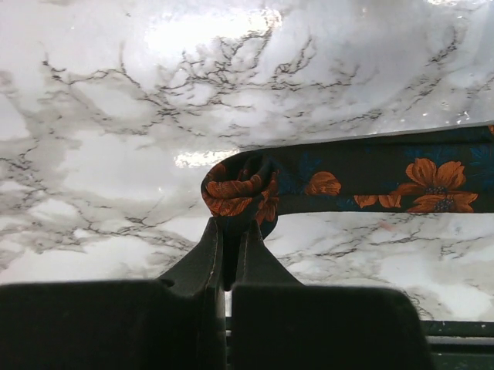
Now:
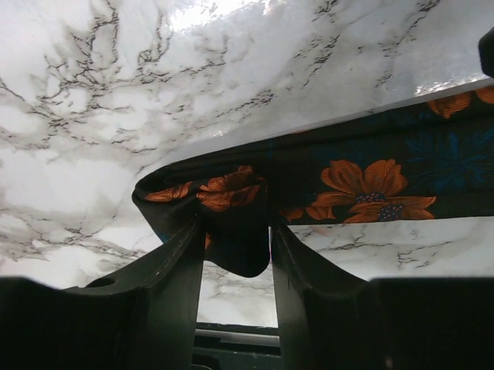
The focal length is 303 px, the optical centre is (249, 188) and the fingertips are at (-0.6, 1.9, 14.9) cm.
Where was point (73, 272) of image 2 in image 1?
[112, 266]
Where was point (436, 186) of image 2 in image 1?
[483, 184]
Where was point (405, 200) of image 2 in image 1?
[457, 195]
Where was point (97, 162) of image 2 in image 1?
[195, 153]
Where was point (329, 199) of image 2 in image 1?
[406, 189]
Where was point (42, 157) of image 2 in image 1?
[133, 143]
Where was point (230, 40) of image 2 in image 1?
[360, 68]
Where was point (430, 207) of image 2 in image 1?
[472, 203]
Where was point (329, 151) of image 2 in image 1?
[416, 151]
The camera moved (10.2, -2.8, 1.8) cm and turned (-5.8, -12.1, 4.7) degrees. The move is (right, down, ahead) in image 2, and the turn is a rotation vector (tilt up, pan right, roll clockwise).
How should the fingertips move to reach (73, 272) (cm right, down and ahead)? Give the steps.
Match in image 1: (112, 266)
Lens distortion: small
With the camera's turn undone = (112, 266) rotated by (5.8, 12.1, -4.7) degrees = (190, 237)
Shift in x = 190 - 73 = 117 px
Pixels from centre = 190 - 249 = -59 px
Depth = (focal length · move right - pixels from centre · move ahead) / shift = (303 · 10.2 - (-59) · 1.8) / 117 = (3090.6 - (-106.2)) / 117 = 3196.8 / 117 = 27.3 cm
Right of the camera = (x - centre x) · depth / focal length = (73 - 249) · 27.3 / 303 = -15.9 cm
Down from the camera = (y - centre y) · depth / focal length = (272 - 188) · 27.3 / 303 = 7.6 cm
Offset = (right, down, depth) - fingertips = (-15.9, 7.6, 27.3) - (-0.6, 1.9, 14.9) = (-15.3, 5.7, 12.4) cm
Would closing now pinch that exact spot? no
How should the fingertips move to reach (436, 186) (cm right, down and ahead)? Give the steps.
Match in image 1: (483, 184)
Lens distortion: small
With the camera's turn undone = (483, 184) rotated by (5.8, 12.1, -4.7) degrees = (608, 122)
Shift in x = 608 - 436 = 172 px
Pixels from centre = 608 - 249 = 359 px
Depth = (focal length · move right - pixels from centre · move ahead) / shift = (303 · 10.2 - 359 · 1.8) / 172 = (3090.6 - 646.2) / 172 = 2444.4 / 172 = 14.2 cm
Right of the camera = (x - centre x) · depth / focal length = (436 - 249) · 14.2 / 303 = 8.8 cm
Down from the camera = (y - centre y) · depth / focal length = (186 - 188) · 14.2 / 303 = -0.1 cm
Offset = (right, down, depth) - fingertips = (8.8, -0.1, 14.2) - (-0.6, 1.9, 14.9) = (9.4, -2.0, -0.7) cm
Would closing now pinch that exact spot? no
